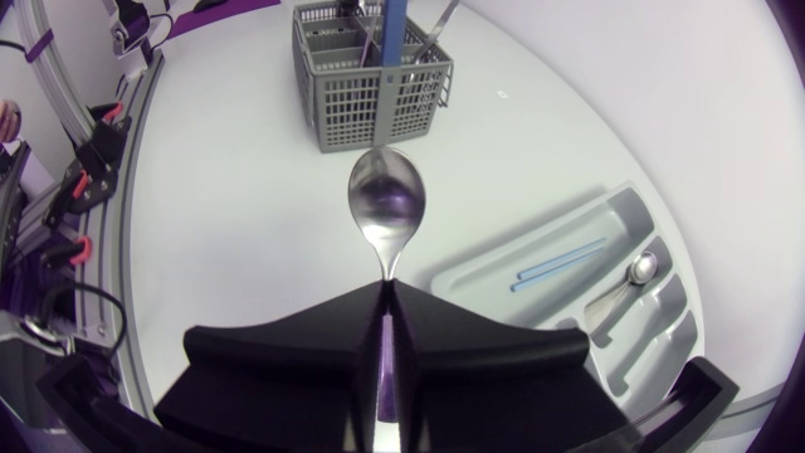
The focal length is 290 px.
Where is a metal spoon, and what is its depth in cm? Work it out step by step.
Location: (386, 189)
Endpoints: (357, 226), (424, 193)
Apparent size = √((424 - 357)² + (226 - 193)²) = 75 px
Physical size ≈ 2.9 cm
Depth = focal length · physical size / apparent size = 290 · 2.9 / 75 = 11.2 cm
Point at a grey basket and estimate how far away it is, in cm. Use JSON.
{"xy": [370, 102], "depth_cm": 28.5}
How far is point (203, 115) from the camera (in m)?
0.355
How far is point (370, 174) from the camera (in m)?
0.108
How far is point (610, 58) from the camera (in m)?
0.424
